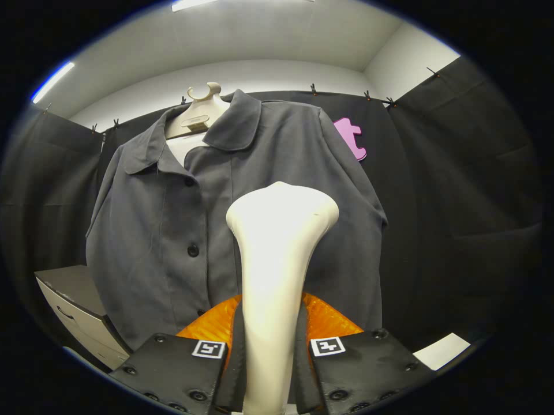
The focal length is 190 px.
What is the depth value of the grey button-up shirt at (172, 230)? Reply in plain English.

The depth of the grey button-up shirt at (172, 230) is 0.207 metres.

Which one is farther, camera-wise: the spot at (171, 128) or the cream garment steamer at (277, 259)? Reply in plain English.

Checking the spot at (171, 128) against the cream garment steamer at (277, 259), the farther from the camera turns out to be the spot at (171, 128).

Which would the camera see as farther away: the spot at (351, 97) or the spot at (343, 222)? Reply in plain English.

In this photo, of the spot at (351, 97) and the spot at (343, 222), the more distant one is the spot at (351, 97).

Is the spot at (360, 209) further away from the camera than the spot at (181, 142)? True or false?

false

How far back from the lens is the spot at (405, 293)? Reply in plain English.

The spot at (405, 293) is at a depth of 0.698 metres.

